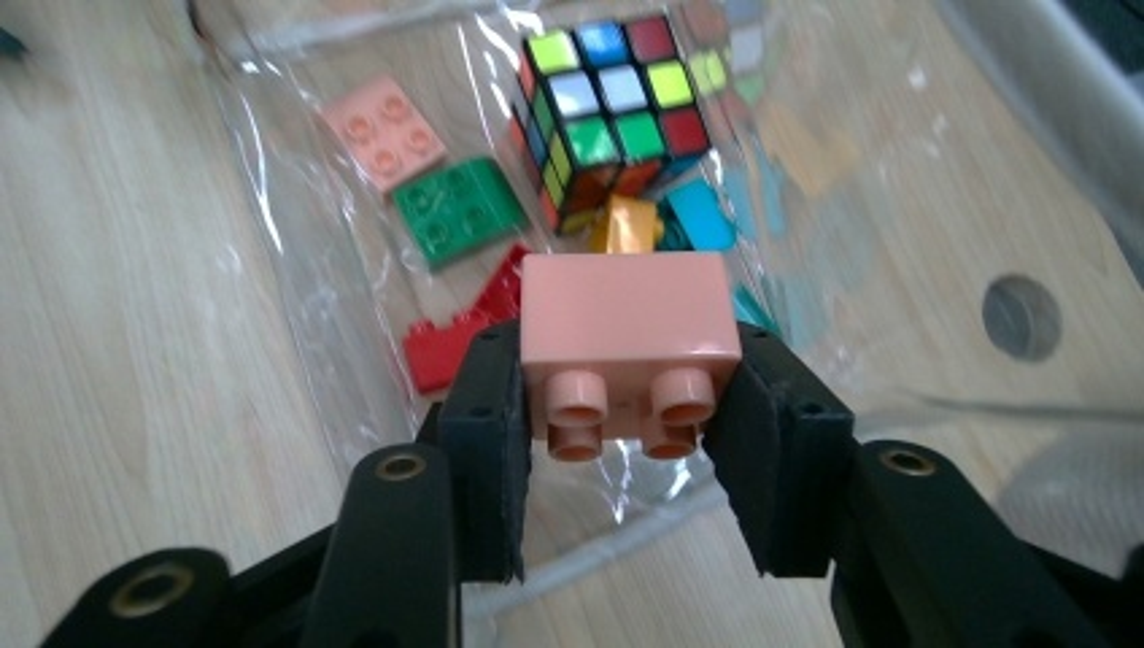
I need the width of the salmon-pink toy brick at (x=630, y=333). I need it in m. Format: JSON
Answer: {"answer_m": 0.032}
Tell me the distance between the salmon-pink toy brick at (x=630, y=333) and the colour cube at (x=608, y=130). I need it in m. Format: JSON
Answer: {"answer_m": 0.136}
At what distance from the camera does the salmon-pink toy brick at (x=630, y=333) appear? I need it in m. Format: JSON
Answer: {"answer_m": 0.086}
